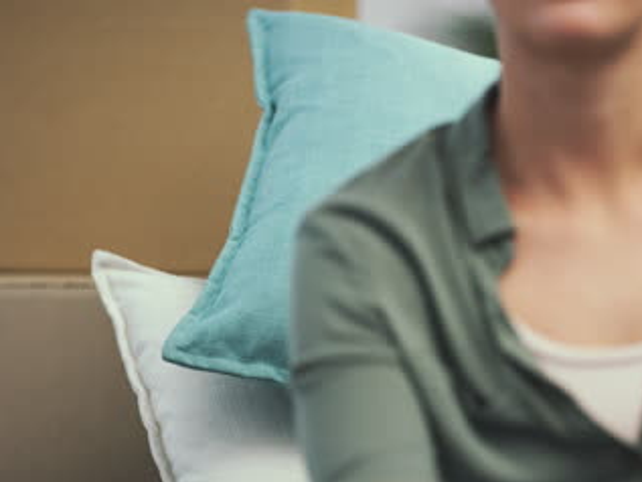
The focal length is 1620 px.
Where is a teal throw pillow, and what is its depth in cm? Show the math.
Pixel: (306, 161)
Edge pixels: (197, 367), (387, 31)
Size in pixels = sqrt((387 - 197)^2 + (367 - 31)^2) = 386 px
Real size: about 37.0 cm
Depth = focal length * real size / size in pixels = 1620 * 37.0 / 386 = 155.3 cm
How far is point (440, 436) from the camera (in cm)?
93.8
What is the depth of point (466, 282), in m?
0.942
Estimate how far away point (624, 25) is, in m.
0.889
